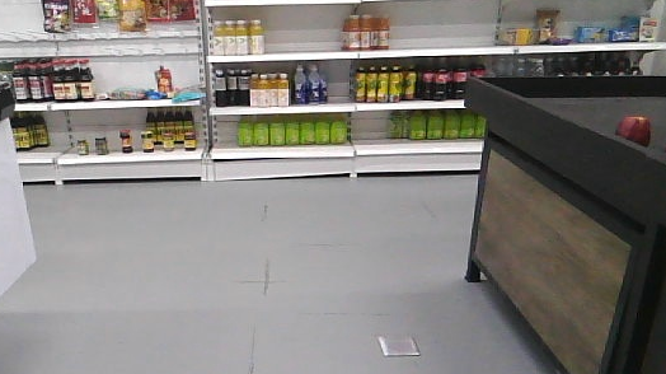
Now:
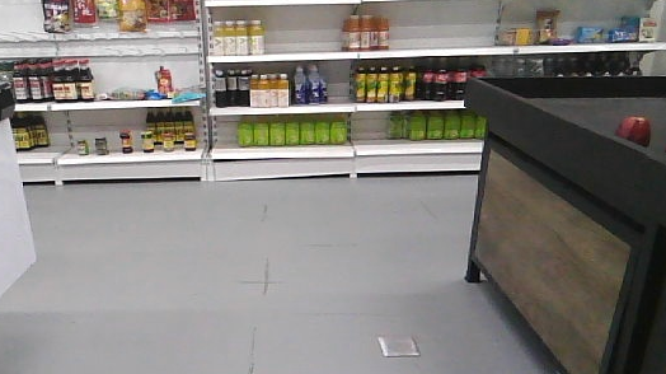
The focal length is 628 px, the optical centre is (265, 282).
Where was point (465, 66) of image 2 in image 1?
[465, 66]
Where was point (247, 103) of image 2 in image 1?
[247, 103]
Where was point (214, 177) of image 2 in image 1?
[214, 177]
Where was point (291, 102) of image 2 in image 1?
[291, 102]
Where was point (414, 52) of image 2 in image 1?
[414, 52]
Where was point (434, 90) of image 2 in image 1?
[434, 90]
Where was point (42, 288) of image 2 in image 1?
[42, 288]
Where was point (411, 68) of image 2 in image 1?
[410, 67]
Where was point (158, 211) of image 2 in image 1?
[158, 211]
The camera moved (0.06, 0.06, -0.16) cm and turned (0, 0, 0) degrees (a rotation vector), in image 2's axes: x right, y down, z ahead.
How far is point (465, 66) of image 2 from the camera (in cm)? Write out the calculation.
In image 1: (465, 66)
Lens distortion: small
Without the rotation = (465, 66) rotated by (0, 0, 0) degrees = (465, 66)
Shift in x = 465 - 465 = 0 px, too small to triangulate
Estimated depth ≈ 393.2 cm
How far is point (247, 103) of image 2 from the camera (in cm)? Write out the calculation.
In image 1: (247, 103)
Lens distortion: small
Without the rotation = (247, 103) rotated by (0, 0, 0) degrees = (247, 103)
Shift in x = 247 - 247 = 0 px, too small to triangulate
Estimated depth ≈ 393.8 cm
